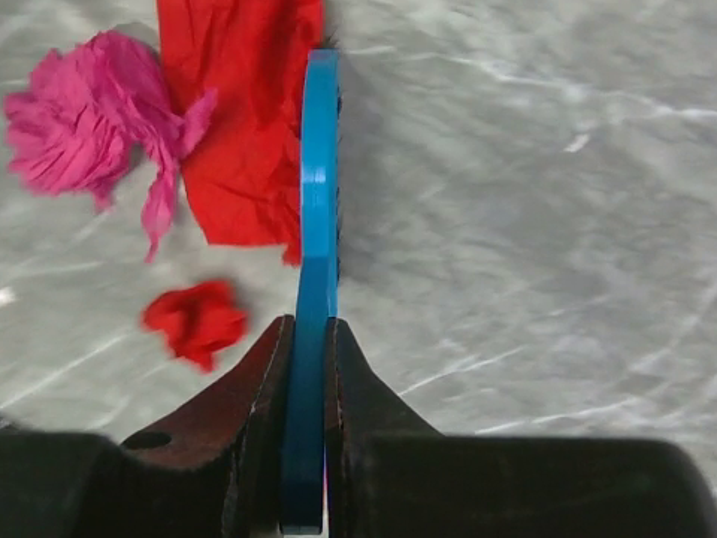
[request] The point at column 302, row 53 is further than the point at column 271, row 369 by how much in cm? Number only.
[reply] 10.6
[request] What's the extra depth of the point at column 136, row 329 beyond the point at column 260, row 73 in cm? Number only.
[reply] 6.8
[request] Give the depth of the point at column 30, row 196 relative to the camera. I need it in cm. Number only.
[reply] 24.3
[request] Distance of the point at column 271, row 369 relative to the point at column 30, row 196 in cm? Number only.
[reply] 19.4
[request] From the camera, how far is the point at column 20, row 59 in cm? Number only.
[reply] 21.6
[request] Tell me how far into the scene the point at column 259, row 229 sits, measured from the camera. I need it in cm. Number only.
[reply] 24.1
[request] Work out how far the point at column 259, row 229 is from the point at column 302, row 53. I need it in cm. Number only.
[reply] 7.2
